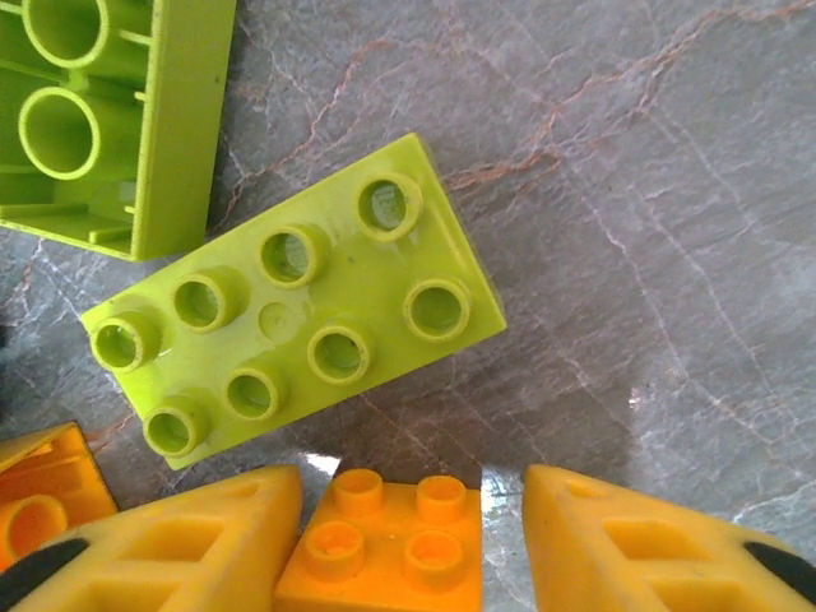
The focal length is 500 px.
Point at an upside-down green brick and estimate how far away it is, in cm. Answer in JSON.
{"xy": [115, 116], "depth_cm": 7.5}
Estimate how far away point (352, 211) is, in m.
0.069
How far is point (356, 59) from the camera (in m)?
0.086
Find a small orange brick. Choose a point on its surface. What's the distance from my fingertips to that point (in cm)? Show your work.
Where the fingertips would meet: at (415, 489), depth ≈ 9.3 cm
Small orange brick: at (383, 542), depth ≈ 7.9 cm
Ahead = object depth - fingertip depth = 7.9 - 9.3 = -1.4 cm
Right of the fingertips ≈ -0.5 cm
Down from the fingertips ≈ 0.3 cm
Distance = √(ahead² + right² + down²) = √((-1.4)² + (-0.5)² + 0.3²) = 1.5 cm
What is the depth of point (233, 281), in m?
0.076
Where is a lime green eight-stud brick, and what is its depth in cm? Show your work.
Position in the image: (300, 298)
Opposite edges: (245, 223), (335, 403)
Apparent size = √((335 - 245)² + (403 - 223)²) = 201 px
True size ≈ 3.1 cm
Depth = focal length · true size / apparent size = 500 · 3.1 / 201 = 7.7 cm
